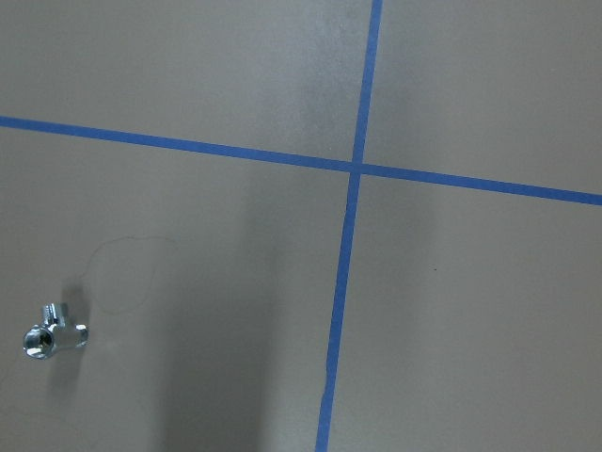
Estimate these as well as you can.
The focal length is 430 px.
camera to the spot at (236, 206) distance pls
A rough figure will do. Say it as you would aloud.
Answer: Four hundred two millimetres
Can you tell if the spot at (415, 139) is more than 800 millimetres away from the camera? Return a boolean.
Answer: False
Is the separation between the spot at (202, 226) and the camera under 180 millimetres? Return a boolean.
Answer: False
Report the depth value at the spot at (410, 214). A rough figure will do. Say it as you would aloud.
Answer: Three hundred ninety-eight millimetres
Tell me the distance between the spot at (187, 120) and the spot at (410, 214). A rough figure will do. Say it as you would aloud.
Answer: Two hundred twenty-nine millimetres
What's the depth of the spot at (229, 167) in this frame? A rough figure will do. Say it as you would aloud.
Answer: Four hundred eight millimetres
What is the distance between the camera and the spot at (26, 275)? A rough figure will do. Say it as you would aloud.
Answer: Three hundred ninety-three millimetres
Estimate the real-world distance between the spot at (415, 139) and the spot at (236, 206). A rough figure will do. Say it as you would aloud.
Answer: One hundred seventy-nine millimetres
